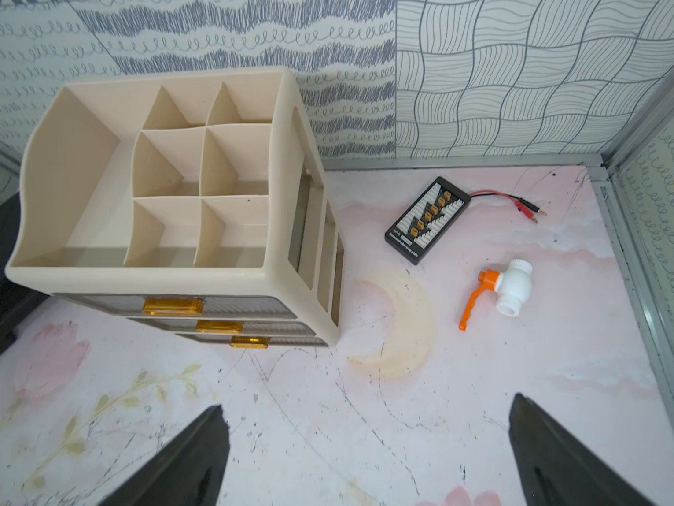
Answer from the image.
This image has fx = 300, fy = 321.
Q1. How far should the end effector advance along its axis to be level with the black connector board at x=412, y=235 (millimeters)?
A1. 371 millimeters or so.

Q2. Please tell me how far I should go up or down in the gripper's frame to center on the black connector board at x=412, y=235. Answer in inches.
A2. It's 4.0 inches down.

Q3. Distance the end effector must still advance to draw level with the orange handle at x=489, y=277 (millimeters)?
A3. About 300 millimeters along the axis.

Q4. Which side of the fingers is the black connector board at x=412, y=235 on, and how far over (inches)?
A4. Something like 2.8 inches to the right.

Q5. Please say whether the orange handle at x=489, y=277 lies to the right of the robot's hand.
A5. yes

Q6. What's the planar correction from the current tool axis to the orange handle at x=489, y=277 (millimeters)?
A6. Shift 172 millimeters to the right and 130 millimeters down.

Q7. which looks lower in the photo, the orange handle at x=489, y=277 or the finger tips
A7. In the photo, the finger tips appear lower than the orange handle at x=489, y=277.

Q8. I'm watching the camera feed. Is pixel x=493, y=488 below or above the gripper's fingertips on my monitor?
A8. In the shot, pixel x=493, y=488 is below the gripper's fingertips.

